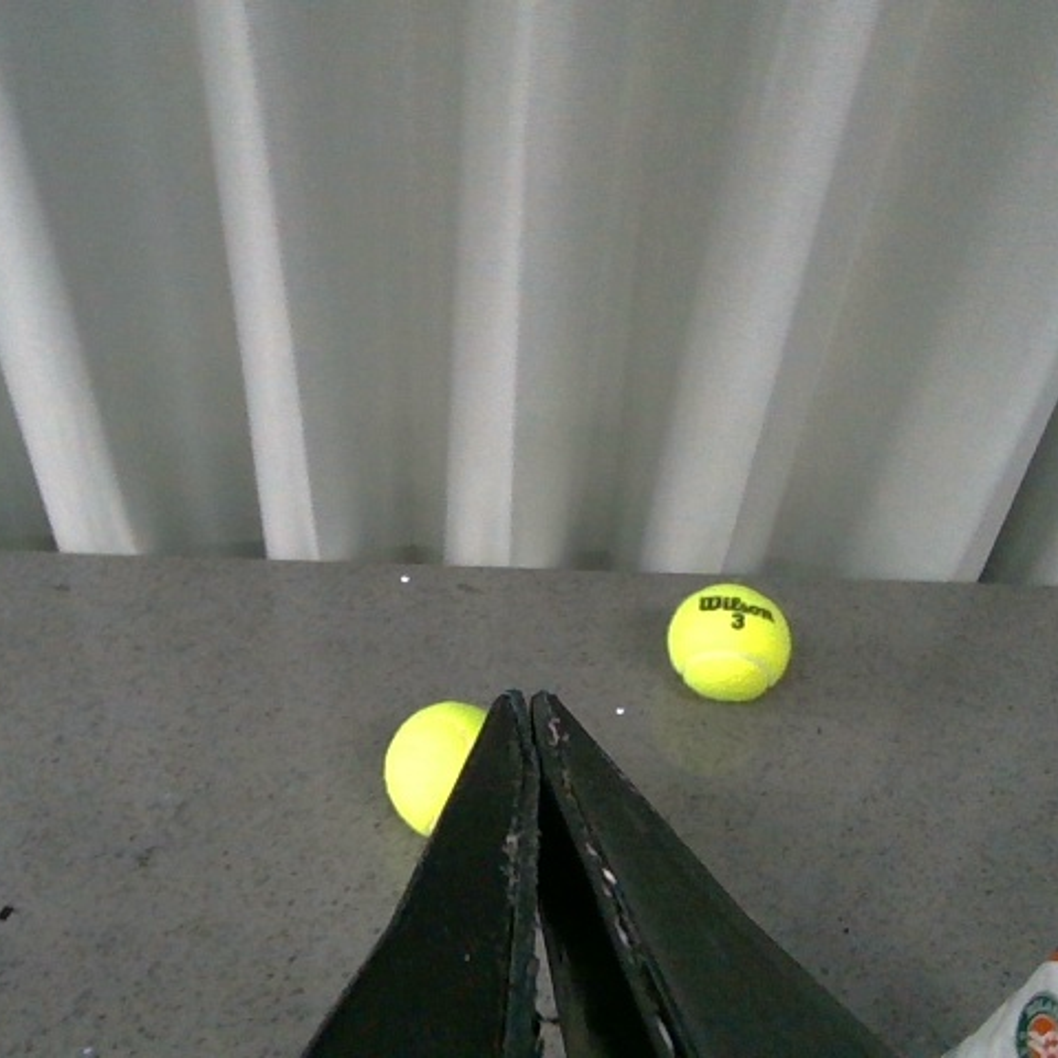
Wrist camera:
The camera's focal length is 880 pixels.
Would you mind estimating how wide the yellow tennis ball at (730,640) is in m? Just the number.

0.068

Estimate the distance from the camera to the yellow tennis ball at (730,640). [m] Just the number.

0.499

